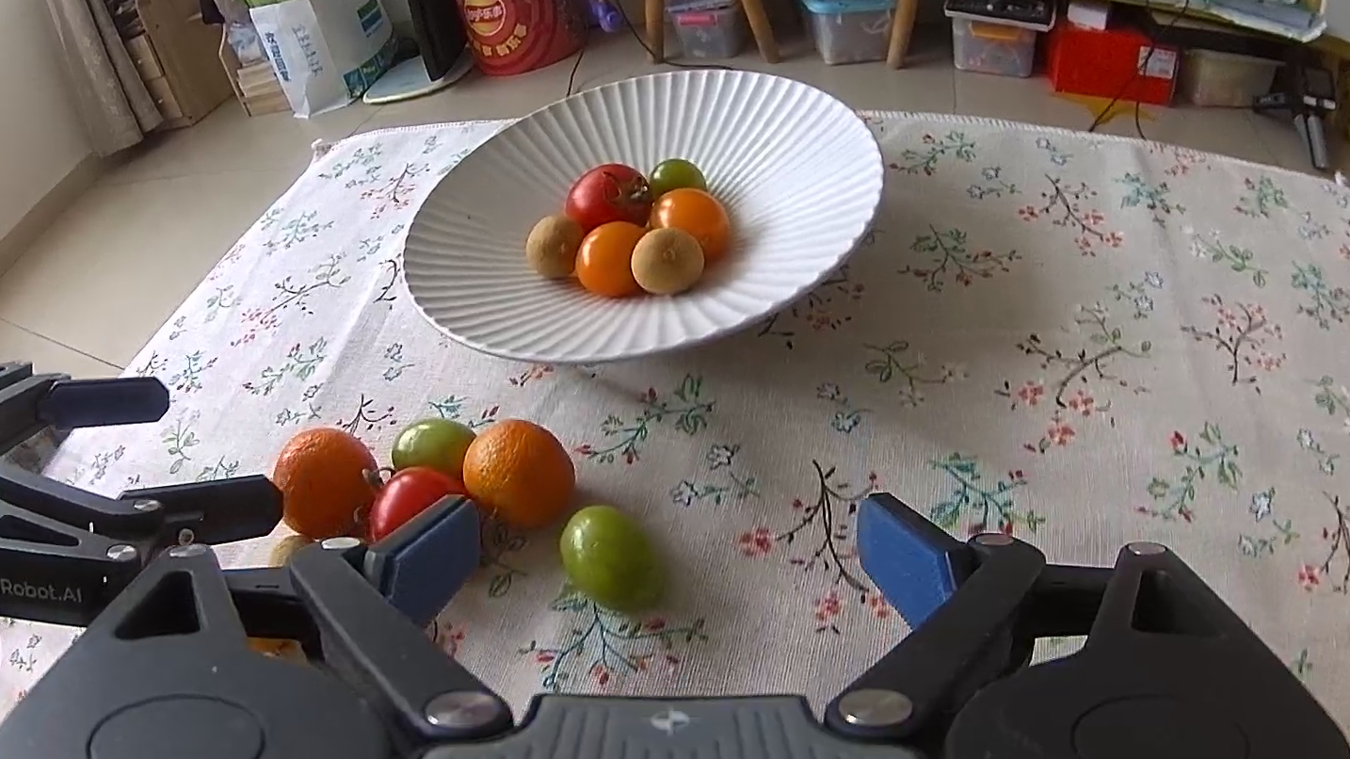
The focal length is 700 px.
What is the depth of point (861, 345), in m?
0.258
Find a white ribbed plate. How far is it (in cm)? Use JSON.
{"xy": [791, 162], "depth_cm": 30.2}
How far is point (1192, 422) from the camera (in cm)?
20.1
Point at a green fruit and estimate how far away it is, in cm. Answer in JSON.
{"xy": [613, 566], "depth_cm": 18.8}
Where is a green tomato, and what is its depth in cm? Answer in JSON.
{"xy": [675, 175], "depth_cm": 30.6}
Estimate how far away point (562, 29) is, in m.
1.297
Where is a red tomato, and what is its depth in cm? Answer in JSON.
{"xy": [613, 192], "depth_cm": 28.9}
